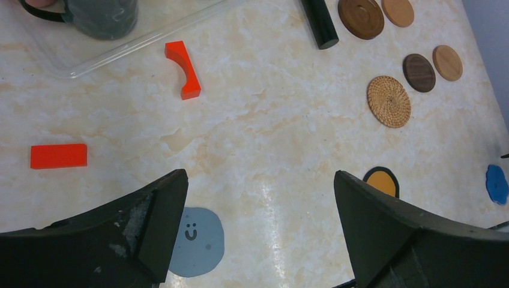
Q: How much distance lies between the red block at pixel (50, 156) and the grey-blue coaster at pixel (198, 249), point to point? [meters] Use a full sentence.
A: The red block at pixel (50, 156) and the grey-blue coaster at pixel (198, 249) are 0.202 meters apart.
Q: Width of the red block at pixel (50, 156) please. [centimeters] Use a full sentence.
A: The true width of the red block at pixel (50, 156) is 2.6 centimeters.
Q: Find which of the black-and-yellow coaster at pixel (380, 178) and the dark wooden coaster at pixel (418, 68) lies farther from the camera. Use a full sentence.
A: Of the black-and-yellow coaster at pixel (380, 178) and the dark wooden coaster at pixel (418, 68), the one sitting further away is the dark wooden coaster.
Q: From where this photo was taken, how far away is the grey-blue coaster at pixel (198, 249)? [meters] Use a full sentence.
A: The camera sees the grey-blue coaster at pixel (198, 249) at a depth of 0.327 meters.
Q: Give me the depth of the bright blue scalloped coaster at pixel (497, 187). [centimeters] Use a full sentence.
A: From the viewpoint of this photo, the bright blue scalloped coaster at pixel (497, 187) is 56.4 centimeters away.
